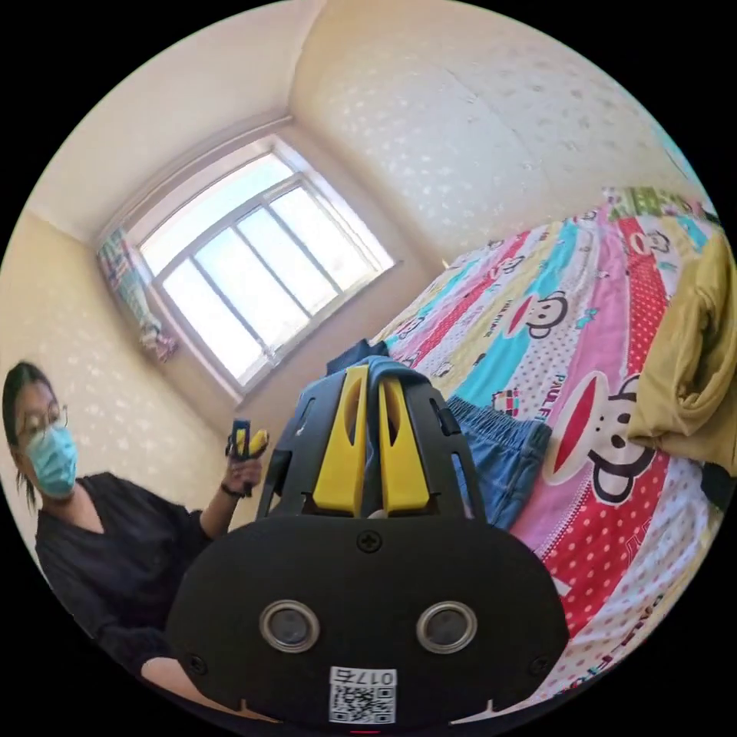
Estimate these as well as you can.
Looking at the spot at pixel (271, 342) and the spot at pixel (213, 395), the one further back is the spot at pixel (271, 342).
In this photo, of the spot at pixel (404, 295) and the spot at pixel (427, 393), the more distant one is the spot at pixel (404, 295).
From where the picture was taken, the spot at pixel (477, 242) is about 4 feet away.
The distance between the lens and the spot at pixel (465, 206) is 4 feet.
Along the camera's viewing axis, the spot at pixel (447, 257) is 6 feet out.
